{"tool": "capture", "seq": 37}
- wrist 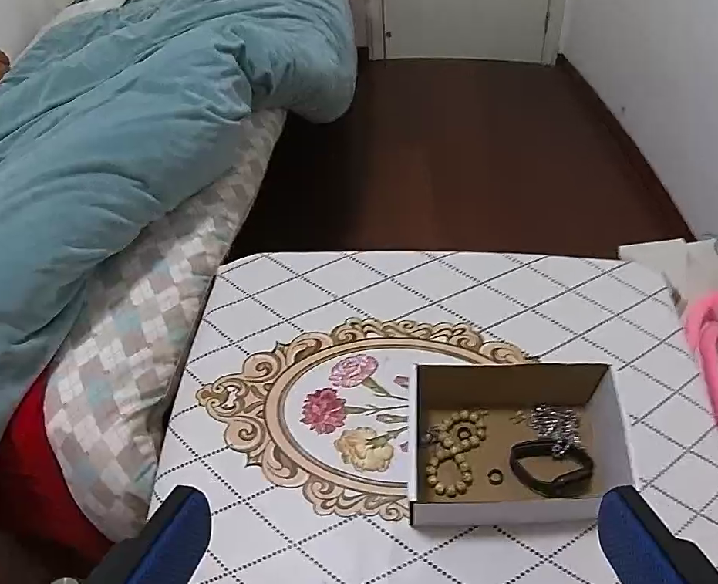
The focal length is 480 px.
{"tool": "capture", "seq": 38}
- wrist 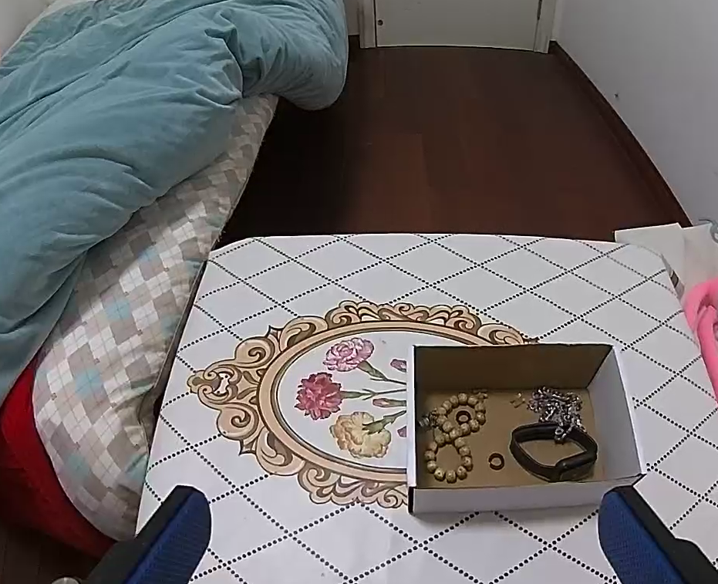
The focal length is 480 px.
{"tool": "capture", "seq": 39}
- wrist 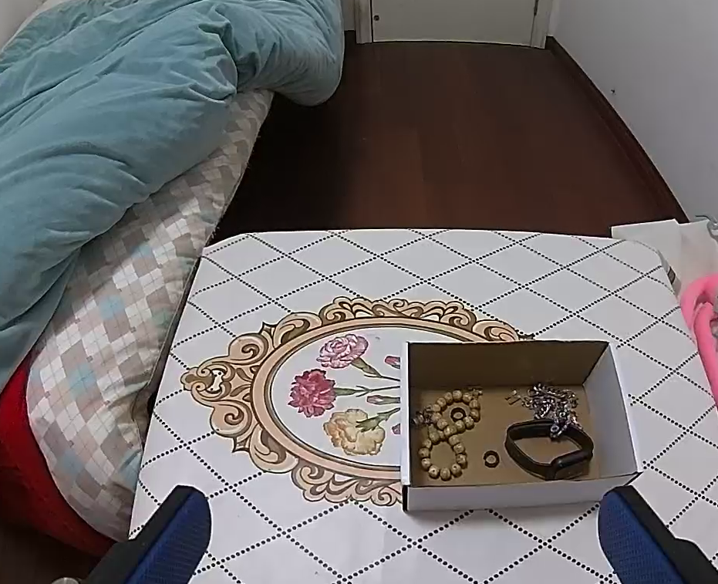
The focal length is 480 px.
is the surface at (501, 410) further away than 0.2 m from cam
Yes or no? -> yes
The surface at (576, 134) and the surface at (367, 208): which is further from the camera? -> surface at (576, 134)
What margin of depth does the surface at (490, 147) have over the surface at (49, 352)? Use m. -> 1.03
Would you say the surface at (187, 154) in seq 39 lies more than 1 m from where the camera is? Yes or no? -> no
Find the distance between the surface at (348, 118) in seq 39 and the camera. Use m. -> 1.62
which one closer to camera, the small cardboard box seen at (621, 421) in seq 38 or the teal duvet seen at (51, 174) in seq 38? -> small cardboard box
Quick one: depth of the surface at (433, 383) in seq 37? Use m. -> 0.40
